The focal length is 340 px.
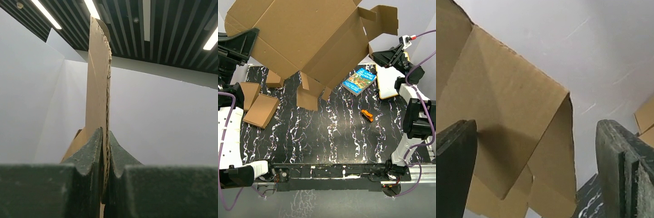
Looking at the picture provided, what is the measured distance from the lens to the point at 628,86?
3.115ft

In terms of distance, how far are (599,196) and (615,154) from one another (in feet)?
2.670

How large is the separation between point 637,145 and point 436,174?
0.225ft

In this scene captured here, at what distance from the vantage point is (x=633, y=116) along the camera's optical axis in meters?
0.978

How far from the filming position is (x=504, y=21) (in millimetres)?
907

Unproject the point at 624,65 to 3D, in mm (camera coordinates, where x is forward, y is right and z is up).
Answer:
(930, 224, 124)

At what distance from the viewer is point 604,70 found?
0.939 meters

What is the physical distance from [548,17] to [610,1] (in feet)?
0.557

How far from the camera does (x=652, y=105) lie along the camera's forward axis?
0.913 meters

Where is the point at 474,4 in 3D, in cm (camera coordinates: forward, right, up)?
(89.6, -19.0, 28.3)

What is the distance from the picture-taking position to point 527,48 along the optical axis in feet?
3.043

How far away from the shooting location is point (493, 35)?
921 millimetres

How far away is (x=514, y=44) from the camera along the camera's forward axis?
3.040ft

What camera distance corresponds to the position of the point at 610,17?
88.7 cm

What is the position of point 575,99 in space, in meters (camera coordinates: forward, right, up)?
(0.971, 0.088, 0.027)

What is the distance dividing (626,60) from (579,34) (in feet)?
0.496

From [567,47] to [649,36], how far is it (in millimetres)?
226
